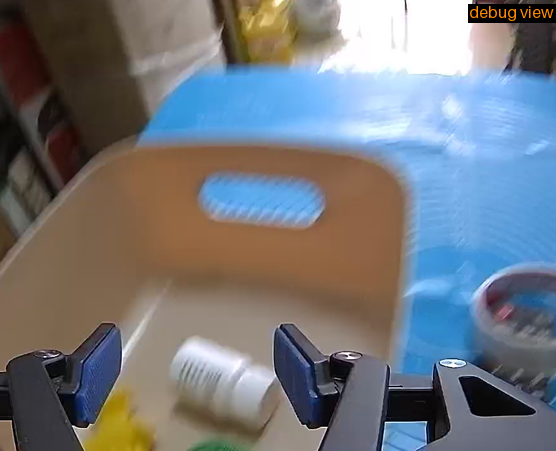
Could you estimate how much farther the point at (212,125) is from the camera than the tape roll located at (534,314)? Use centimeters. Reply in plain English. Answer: About 23.7 cm further away.
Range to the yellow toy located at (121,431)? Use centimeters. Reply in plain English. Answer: Estimated at 24.9 cm.
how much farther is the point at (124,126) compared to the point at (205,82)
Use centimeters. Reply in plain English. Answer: Approximately 43.3 cm.
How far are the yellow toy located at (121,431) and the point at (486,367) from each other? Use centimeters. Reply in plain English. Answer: Somewhere around 21.7 cm.
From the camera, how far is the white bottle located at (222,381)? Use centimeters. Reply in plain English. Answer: It's 25.6 cm away.
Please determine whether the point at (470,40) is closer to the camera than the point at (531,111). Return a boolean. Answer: false
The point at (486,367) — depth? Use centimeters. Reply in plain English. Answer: 25.5 cm.
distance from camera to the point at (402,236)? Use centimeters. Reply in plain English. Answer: It's roughly 23.8 cm from the lens.
